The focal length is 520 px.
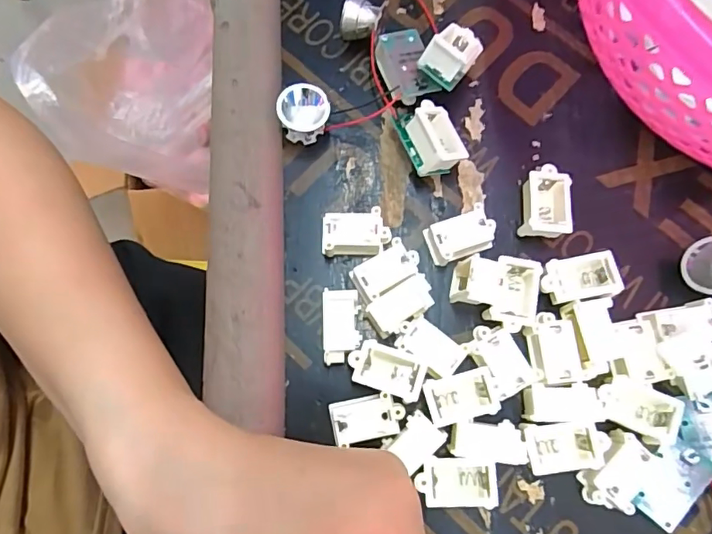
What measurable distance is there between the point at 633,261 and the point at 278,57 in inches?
7.27

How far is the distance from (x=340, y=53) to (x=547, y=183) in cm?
11.6

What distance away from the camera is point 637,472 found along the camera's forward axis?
197mm

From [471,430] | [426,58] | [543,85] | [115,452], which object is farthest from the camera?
[543,85]

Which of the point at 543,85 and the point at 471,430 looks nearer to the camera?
the point at 471,430

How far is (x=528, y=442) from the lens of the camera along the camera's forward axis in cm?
20.1

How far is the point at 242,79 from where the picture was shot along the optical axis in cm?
23.7

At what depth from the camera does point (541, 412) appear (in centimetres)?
20.0

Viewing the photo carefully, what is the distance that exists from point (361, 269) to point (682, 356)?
125 mm

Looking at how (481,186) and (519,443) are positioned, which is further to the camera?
(481,186)

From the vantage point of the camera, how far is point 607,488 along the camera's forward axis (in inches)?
7.76

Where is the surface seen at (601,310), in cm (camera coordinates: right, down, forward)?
(9.7, 1.7, 20.9)

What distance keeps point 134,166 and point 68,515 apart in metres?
0.422

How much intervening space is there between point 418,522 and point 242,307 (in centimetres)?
10.8

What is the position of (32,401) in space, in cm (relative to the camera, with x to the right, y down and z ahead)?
(-17.2, 7.1, 27.1)

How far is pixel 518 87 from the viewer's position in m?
0.246

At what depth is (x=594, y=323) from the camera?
208 millimetres

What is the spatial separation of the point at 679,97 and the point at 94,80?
0.677m

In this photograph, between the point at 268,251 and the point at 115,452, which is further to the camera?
the point at 268,251

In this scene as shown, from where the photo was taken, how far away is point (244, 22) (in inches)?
9.50

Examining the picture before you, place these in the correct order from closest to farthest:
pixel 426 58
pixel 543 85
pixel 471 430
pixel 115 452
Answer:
1. pixel 115 452
2. pixel 471 430
3. pixel 426 58
4. pixel 543 85

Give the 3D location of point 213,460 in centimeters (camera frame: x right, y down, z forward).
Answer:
(-4.2, 5.7, 15.3)

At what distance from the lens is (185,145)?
2.316ft
